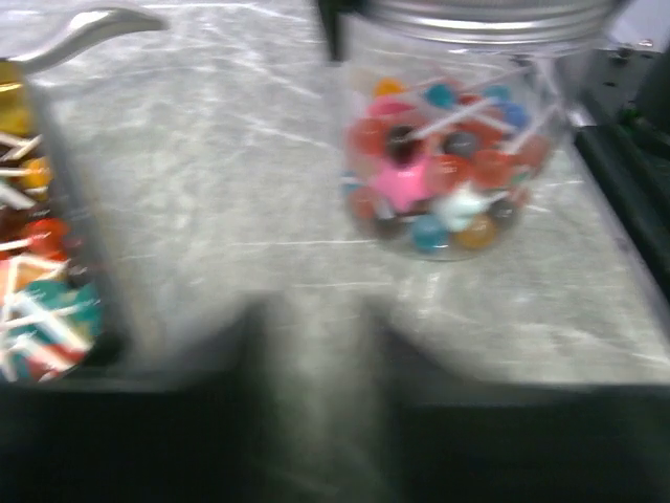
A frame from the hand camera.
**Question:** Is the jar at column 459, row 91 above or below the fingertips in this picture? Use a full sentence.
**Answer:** In the picture, the jar at column 459, row 91 is above the fingertips.

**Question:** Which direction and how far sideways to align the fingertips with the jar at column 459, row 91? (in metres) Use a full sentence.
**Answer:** The sideways correction needed to align the end effector with the jar at column 459, row 91 is 0.042 m right.

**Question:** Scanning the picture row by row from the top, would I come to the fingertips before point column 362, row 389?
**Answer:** Yes.

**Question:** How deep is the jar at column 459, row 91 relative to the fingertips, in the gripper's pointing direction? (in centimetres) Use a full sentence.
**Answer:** The forward offset of the jar at column 459, row 91 from the gripper's fingertips along the approach axis is 3.2 cm.

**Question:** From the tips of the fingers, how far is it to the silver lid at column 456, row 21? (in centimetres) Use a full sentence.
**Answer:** The silver lid at column 456, row 21 lies roughly 9.7 cm from the fingertips.

